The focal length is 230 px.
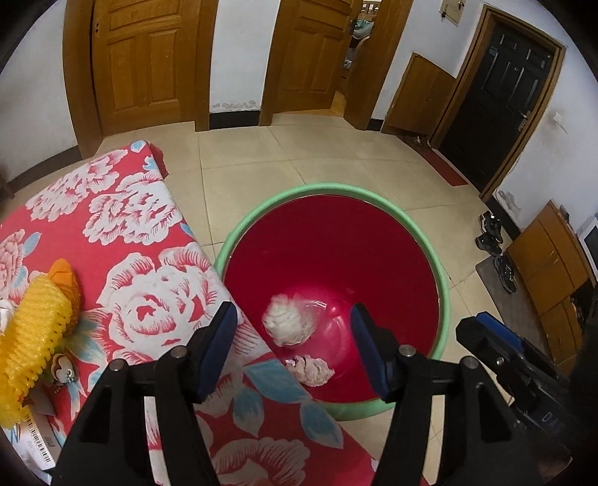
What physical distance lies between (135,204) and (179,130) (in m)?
1.503

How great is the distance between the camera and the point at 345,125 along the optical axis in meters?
1.793

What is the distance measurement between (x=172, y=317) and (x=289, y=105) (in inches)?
78.63

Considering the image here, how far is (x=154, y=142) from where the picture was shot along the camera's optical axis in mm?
1174

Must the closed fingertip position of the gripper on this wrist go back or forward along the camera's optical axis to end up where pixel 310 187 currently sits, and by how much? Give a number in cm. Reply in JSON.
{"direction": "forward", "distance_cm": 13.2}

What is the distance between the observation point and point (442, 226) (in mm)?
1187

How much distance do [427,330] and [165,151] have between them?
1.477 m

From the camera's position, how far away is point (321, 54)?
1.420 m

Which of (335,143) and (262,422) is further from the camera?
(335,143)

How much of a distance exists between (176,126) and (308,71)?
1155mm

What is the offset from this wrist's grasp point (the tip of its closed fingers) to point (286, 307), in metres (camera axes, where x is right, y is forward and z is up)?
(-0.017, 0.252, -0.068)

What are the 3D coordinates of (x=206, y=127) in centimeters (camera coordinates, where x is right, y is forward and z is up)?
(-60.4, 131.9, 81.2)

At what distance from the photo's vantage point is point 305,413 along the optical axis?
109 mm

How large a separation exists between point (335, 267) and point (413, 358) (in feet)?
1.010

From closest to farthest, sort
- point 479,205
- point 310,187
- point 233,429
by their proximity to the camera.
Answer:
point 233,429, point 310,187, point 479,205

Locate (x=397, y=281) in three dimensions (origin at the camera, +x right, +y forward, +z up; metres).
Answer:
(0.137, 0.290, -0.046)

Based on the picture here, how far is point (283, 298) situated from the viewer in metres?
0.400

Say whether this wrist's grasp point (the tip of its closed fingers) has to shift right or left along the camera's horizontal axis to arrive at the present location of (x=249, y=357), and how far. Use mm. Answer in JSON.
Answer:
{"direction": "left", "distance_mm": 28}

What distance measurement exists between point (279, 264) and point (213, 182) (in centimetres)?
85.6

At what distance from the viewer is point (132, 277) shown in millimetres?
138

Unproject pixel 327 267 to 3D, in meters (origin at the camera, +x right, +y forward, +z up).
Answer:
(0.052, 0.377, -0.033)

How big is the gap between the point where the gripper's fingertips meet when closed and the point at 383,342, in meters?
0.060

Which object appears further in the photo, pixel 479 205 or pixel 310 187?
pixel 479 205

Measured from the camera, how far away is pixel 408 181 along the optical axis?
1417mm

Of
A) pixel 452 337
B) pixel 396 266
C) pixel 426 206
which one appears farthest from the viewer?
pixel 426 206

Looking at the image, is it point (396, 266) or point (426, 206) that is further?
point (426, 206)

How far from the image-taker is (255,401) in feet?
0.359
